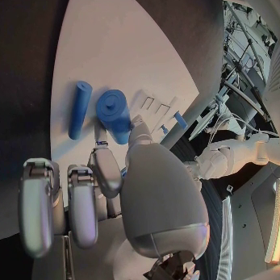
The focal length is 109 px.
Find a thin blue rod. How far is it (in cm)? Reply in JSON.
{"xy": [79, 109], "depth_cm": 8.6}
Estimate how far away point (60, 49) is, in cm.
5.6
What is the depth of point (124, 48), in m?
0.084
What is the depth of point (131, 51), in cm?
8.9
